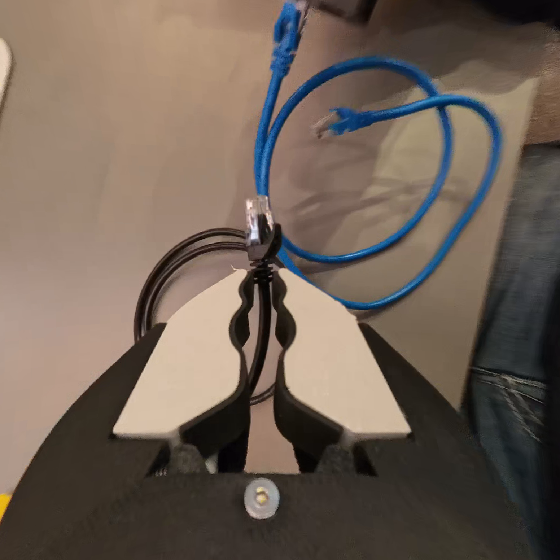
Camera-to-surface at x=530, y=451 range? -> ~22.0 centimeters
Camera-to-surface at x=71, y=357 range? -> ~24.0 centimeters
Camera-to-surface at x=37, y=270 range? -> ~25.0 centimeters
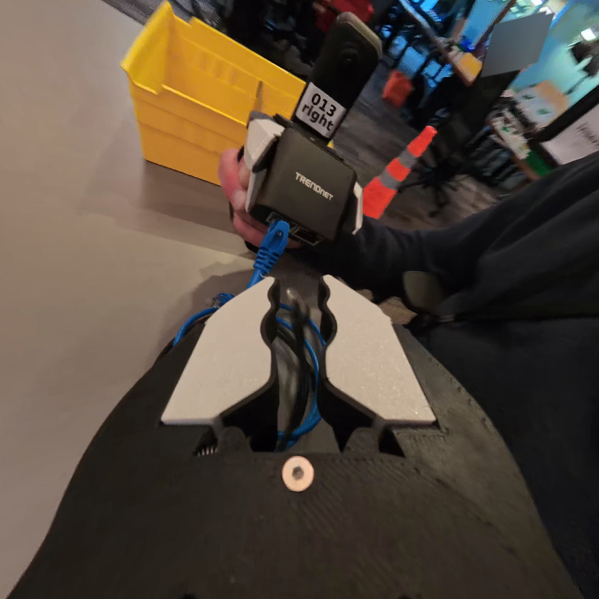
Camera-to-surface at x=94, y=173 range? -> ~29.2 centimeters
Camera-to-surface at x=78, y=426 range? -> ~18.9 centimeters
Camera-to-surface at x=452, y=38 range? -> ~317.2 centimeters
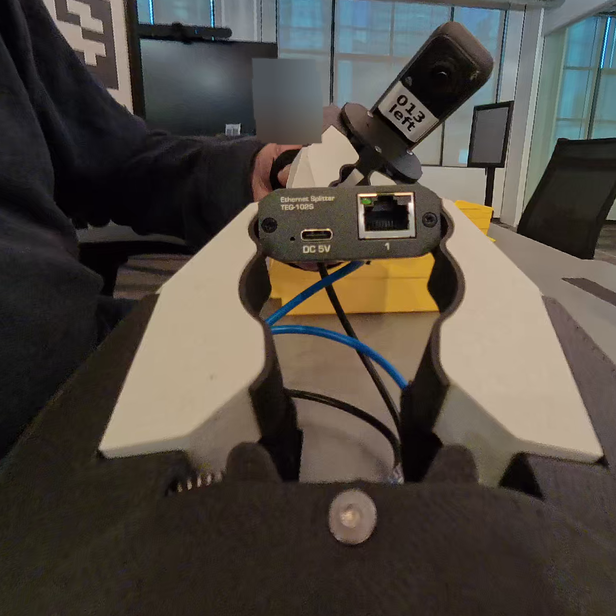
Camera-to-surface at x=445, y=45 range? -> ~21.0 centimeters
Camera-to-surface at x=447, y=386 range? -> ~7.1 centimeters
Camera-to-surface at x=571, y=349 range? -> ~7.5 centimeters
